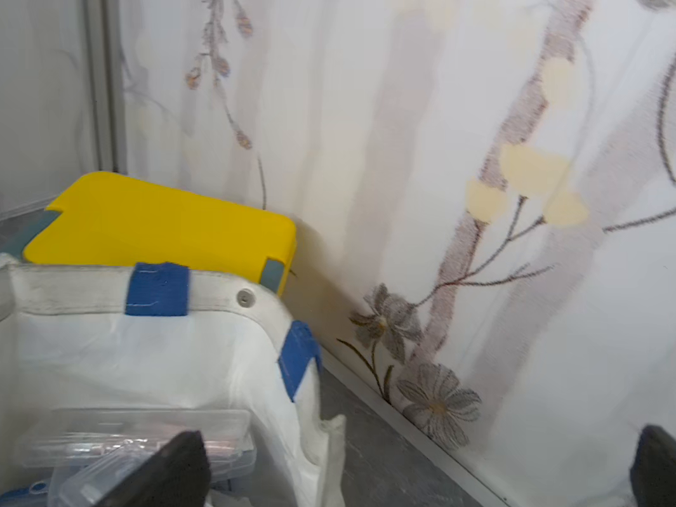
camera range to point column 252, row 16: 19.2 in
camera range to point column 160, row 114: 25.8 in
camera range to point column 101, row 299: 12.1 in
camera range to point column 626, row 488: 14.6 in
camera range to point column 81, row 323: 12.0 in
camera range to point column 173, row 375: 13.5 in
